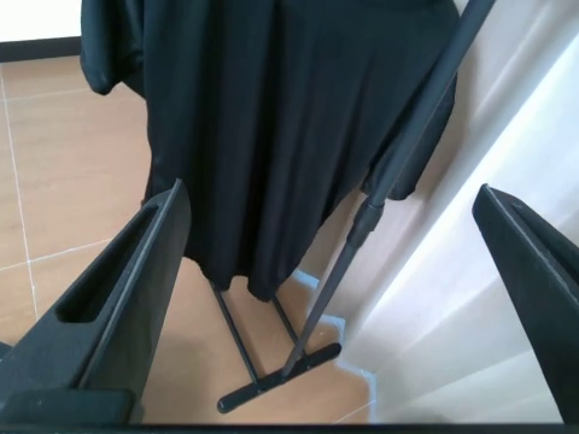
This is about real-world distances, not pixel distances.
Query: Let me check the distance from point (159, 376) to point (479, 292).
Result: About 85.9 centimeters.
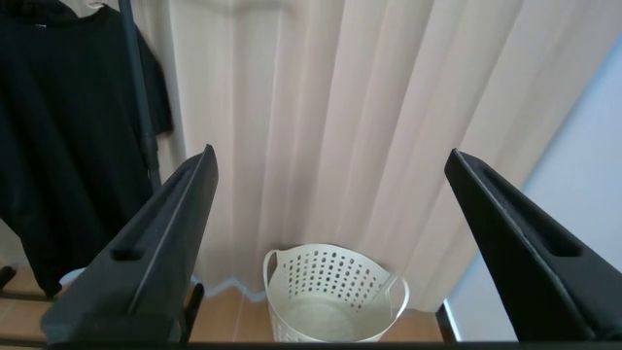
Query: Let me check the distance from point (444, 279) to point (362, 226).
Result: About 43.5 centimeters.
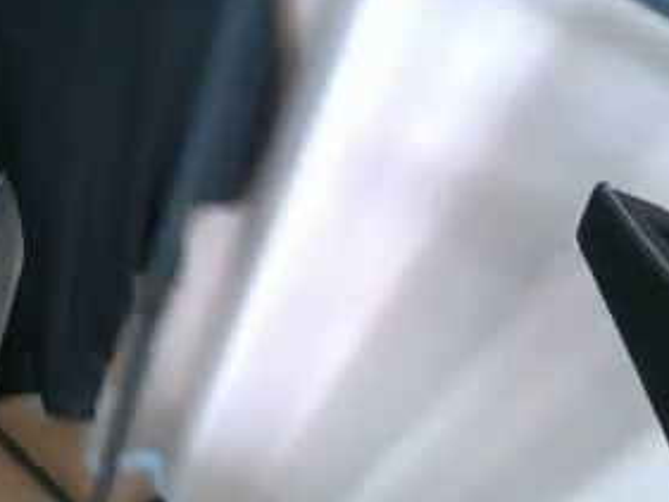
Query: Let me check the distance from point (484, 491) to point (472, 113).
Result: About 44.6 centimeters.
